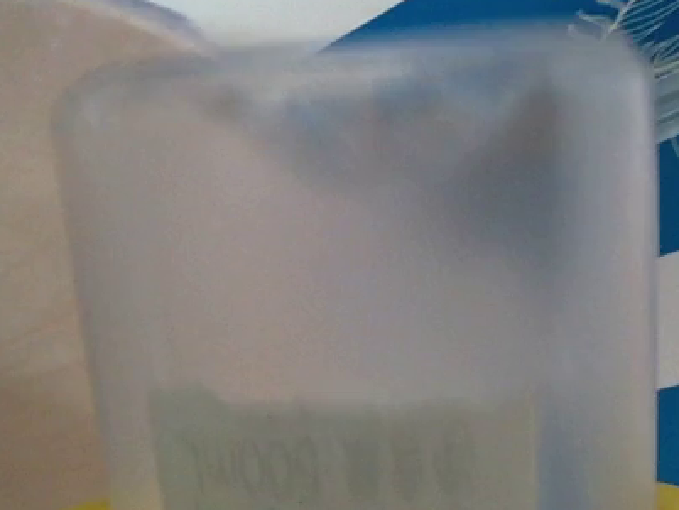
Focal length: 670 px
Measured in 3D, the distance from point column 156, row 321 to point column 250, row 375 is 11 millimeters.
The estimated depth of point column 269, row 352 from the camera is 64 millimeters.
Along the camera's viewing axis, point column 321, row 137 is 64 millimeters out.
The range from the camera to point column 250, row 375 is 65 millimeters.
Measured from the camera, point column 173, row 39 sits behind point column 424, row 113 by 105 millimeters.
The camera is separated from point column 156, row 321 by 68 millimeters.
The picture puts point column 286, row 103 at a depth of 65 millimeters.
